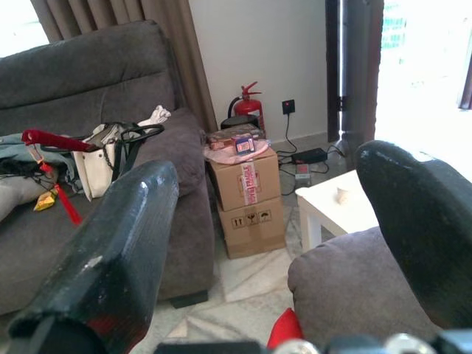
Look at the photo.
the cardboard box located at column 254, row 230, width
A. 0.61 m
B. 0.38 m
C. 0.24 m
C
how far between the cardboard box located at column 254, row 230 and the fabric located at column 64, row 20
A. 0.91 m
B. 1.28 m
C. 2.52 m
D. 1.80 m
B
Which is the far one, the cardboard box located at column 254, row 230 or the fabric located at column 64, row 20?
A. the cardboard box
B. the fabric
B
